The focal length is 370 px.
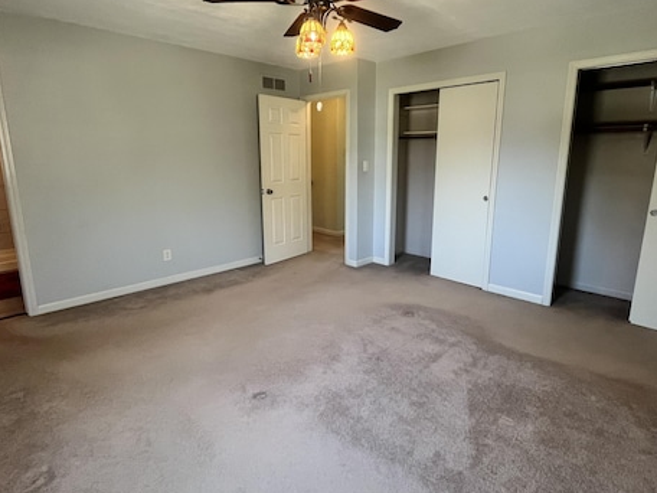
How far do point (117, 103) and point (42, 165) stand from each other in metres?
0.80

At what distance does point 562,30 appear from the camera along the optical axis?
2.86 meters

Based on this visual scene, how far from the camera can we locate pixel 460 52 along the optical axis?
3458 mm

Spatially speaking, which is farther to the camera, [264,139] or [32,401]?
[264,139]

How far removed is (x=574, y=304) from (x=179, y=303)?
3.64 metres

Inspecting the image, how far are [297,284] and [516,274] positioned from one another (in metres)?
2.18

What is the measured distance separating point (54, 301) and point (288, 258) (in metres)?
2.44

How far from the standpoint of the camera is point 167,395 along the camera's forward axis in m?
2.22

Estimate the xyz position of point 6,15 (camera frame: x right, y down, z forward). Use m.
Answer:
(-2.40, -1.74, 2.75)

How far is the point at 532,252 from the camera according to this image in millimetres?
3407

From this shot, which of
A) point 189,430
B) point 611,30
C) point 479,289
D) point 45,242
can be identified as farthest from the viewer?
point 479,289

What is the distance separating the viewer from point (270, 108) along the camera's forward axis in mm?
4306

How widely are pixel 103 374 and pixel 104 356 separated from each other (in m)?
0.23

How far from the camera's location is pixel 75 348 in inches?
108

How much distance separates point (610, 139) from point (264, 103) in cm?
355

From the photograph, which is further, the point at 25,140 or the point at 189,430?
the point at 25,140

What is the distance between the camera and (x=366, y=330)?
9.68 feet

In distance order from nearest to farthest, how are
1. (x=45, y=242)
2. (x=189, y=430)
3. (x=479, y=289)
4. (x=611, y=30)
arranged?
(x=189, y=430) < (x=611, y=30) < (x=45, y=242) < (x=479, y=289)

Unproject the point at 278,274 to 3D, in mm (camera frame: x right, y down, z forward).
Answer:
(-557, 304, 4280)

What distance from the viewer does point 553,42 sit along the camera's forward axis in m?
2.92

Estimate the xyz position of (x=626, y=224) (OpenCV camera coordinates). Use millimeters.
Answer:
(2791, -218, 3381)

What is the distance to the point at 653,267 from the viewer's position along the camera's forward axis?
2.84 meters

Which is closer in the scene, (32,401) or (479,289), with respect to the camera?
(32,401)
